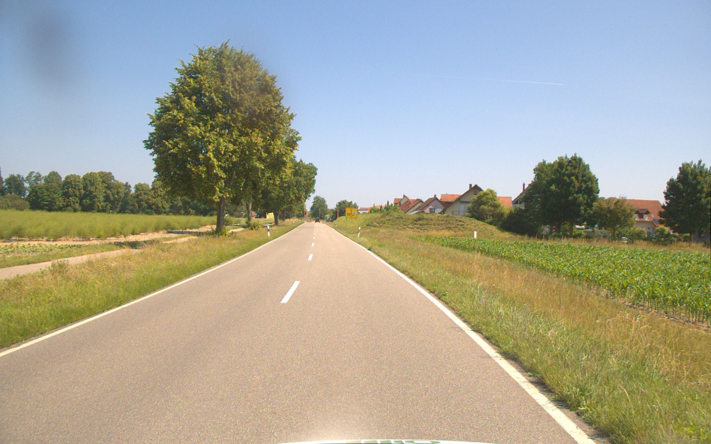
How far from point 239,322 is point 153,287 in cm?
503

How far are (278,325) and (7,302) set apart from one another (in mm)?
5229

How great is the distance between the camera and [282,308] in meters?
10.4

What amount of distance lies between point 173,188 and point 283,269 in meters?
20.1

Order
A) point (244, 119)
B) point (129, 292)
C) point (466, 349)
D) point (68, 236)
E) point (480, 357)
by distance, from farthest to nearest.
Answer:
point (68, 236) > point (244, 119) > point (129, 292) > point (466, 349) > point (480, 357)

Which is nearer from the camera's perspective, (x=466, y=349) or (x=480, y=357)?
(x=480, y=357)

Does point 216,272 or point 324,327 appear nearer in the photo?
point 324,327

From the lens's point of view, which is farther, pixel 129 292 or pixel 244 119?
pixel 244 119

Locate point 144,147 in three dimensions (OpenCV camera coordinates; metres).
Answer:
(-13.49, -4.21, 37.19)

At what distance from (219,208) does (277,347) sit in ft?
107

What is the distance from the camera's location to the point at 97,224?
150ft

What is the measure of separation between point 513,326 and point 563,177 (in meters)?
75.3

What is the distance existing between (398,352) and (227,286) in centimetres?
801

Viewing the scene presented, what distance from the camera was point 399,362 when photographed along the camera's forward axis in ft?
21.4

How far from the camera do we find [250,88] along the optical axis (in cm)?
3825

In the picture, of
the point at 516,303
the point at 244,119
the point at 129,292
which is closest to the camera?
the point at 516,303

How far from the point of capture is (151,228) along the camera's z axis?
51.5 m

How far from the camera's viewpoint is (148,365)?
6454 millimetres

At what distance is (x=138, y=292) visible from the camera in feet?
40.2

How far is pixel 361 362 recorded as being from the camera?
21.5 ft

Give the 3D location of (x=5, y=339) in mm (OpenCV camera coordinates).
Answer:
(-4398, 1431, 7398)

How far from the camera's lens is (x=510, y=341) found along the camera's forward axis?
23.1 ft

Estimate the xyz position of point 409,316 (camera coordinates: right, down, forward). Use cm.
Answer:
(77, 149, 949)
